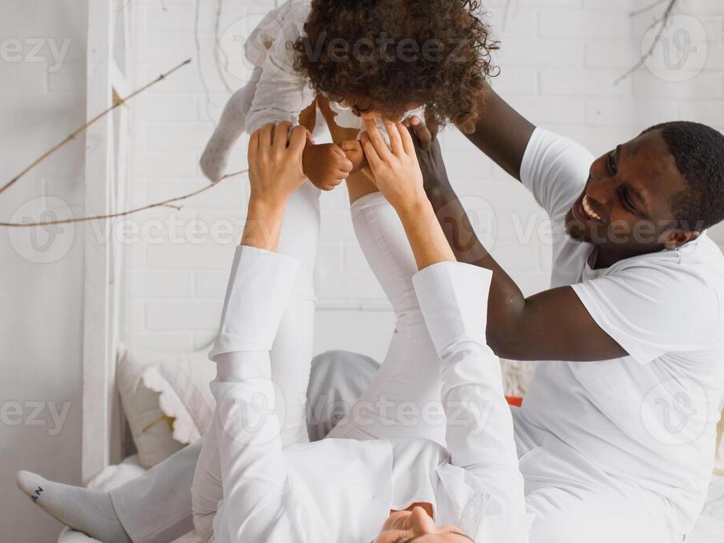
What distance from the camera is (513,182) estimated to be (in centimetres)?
277

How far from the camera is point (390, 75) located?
1.33 meters

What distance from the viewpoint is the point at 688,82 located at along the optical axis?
2.82 m

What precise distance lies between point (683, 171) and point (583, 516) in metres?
0.56

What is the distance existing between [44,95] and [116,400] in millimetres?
809

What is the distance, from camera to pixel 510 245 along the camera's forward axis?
2.78m

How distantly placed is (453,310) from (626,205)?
1.24 feet

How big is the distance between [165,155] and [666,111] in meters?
1.57

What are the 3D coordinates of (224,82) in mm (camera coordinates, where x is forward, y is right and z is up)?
(2544, -404, 552)

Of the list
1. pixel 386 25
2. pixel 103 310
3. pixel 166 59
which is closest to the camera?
pixel 386 25

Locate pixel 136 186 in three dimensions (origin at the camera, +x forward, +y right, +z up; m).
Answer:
(2.59, -0.68, 0.26)

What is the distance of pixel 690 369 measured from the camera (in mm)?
1523

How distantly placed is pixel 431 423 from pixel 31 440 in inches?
48.8

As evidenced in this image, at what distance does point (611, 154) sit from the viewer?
59.3 inches

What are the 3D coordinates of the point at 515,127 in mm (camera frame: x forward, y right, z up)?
(1871, 323, 304)

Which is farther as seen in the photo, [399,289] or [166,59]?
[166,59]

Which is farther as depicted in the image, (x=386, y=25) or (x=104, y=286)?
(x=104, y=286)

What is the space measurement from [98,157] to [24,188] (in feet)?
0.77

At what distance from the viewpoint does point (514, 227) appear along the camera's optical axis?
2774 millimetres

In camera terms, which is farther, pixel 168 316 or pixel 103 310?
pixel 168 316

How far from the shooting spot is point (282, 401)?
1.41m

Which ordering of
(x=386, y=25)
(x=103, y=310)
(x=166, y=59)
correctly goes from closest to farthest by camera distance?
(x=386, y=25)
(x=103, y=310)
(x=166, y=59)

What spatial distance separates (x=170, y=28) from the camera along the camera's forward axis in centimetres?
261
